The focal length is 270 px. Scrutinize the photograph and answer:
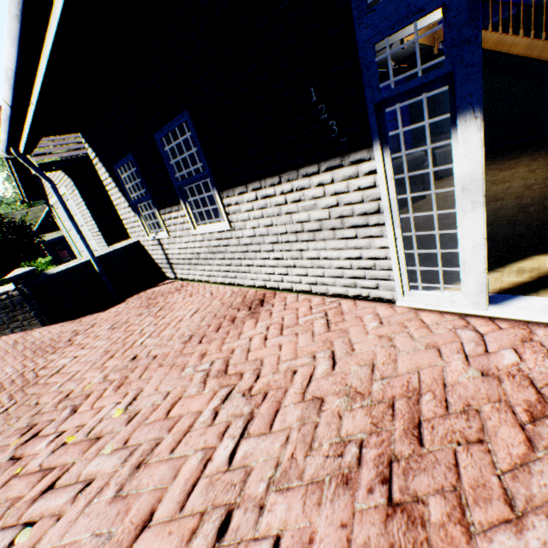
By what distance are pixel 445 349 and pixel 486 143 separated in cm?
1055

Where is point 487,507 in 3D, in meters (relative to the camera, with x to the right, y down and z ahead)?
(0.97, 1.06, 1.24)

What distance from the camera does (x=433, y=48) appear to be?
24.0 feet

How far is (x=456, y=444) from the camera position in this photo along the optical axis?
1.52m

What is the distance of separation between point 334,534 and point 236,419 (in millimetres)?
982

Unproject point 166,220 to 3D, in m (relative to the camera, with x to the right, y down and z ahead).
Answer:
(-2.06, -1.02, 5.24)

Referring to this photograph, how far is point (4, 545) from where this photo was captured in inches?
66.0

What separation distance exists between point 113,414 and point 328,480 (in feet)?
6.69

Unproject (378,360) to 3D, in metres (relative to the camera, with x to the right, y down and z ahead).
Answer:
(0.85, 0.71, 2.25)

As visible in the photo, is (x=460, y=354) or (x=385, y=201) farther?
(x=385, y=201)

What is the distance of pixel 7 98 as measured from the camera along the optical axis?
3385 millimetres

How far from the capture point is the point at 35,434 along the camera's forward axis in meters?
2.56

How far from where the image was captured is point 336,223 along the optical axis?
2852 mm

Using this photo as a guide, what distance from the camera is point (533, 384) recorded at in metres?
1.71

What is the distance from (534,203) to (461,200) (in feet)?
10.3

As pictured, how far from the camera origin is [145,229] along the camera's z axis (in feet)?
19.7

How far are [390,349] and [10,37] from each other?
4.36 m

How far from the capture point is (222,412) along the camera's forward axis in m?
2.19

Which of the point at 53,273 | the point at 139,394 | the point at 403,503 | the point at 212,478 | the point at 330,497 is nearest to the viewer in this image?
the point at 403,503

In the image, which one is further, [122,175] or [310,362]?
[122,175]

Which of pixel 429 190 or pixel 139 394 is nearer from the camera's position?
pixel 139 394

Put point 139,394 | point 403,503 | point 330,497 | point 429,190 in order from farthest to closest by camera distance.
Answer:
1. point 429,190
2. point 139,394
3. point 330,497
4. point 403,503

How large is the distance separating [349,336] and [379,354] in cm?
37
